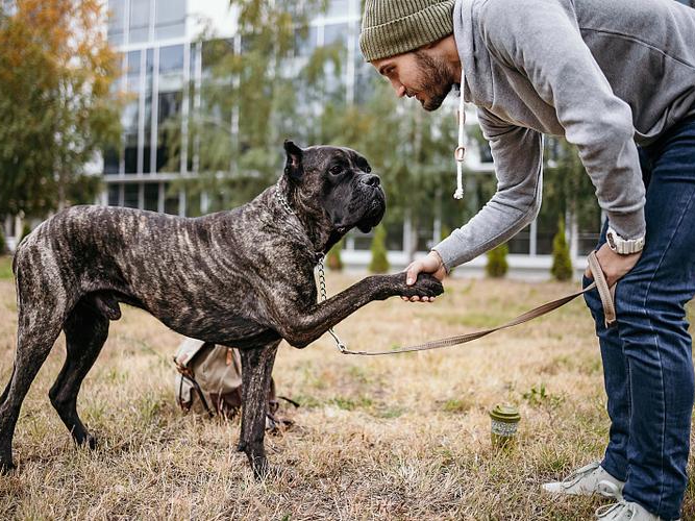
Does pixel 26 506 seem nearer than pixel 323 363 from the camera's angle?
Yes

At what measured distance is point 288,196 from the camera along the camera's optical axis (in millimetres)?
2874

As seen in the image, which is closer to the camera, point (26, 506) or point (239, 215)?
point (26, 506)

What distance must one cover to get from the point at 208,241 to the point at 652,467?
2.08 m

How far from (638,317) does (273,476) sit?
69.2 inches

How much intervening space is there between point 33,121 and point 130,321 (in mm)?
2349

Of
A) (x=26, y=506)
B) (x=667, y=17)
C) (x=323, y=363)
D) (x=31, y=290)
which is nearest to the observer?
(x=667, y=17)

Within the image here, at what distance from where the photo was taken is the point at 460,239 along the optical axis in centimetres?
263

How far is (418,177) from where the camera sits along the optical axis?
48.8 ft

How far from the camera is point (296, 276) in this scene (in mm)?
2741

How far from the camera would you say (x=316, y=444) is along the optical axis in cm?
327

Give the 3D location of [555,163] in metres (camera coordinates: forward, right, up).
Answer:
(9.41, 3.21, 1.50)

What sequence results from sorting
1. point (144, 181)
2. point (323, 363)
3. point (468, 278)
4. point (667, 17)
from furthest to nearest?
1. point (144, 181)
2. point (468, 278)
3. point (323, 363)
4. point (667, 17)

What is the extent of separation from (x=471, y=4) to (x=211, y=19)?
1612cm

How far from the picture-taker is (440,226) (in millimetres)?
16085

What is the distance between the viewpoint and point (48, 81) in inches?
254

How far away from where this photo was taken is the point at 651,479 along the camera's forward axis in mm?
2094

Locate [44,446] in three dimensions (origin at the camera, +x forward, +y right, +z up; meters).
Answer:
(3.12, -1.58, -0.97)

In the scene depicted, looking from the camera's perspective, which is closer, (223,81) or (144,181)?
(223,81)

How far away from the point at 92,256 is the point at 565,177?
7.80 m

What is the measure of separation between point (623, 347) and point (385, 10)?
4.75 feet

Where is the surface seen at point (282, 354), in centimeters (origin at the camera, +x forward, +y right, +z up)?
(565, -61, -88)

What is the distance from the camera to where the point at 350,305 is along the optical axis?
2656 mm
